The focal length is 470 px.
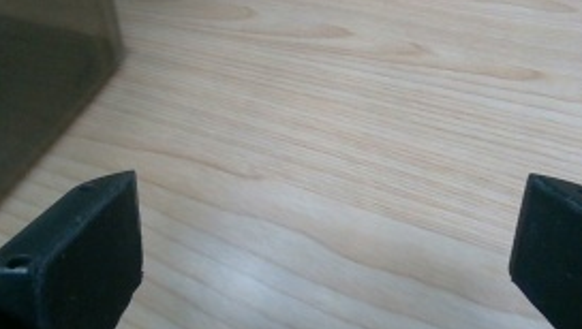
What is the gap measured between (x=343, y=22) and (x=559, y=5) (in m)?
0.108

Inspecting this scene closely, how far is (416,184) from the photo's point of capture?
162 mm

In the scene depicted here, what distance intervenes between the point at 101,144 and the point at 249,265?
0.261 feet

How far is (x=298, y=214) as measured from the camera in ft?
0.508

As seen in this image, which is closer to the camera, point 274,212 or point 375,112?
point 274,212

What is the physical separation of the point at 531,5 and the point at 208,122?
0.171 m

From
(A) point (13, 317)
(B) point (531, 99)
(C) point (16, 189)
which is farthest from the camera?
(B) point (531, 99)

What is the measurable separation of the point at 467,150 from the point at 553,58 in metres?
0.073

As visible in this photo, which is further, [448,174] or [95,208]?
[448,174]

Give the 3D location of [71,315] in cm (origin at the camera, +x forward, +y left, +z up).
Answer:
(6.7, 3.2, -2.2)

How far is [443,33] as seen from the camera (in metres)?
0.219

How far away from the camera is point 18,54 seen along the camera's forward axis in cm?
15.6

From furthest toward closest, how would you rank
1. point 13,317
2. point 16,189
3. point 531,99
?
1. point 531,99
2. point 16,189
3. point 13,317

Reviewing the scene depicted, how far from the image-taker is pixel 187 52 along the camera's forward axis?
0.700 ft

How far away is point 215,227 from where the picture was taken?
152 millimetres

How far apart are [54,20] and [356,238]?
133 mm

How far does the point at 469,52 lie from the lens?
209mm

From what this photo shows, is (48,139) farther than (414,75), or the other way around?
(414,75)

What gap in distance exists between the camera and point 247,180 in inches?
6.48

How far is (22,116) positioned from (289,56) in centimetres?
11.0

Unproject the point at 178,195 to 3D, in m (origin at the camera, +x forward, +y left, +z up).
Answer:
(0.161, 0.039, -0.011)

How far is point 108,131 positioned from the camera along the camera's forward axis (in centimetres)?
18.1

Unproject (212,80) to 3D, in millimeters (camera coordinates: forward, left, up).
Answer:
(200, 34, 36)
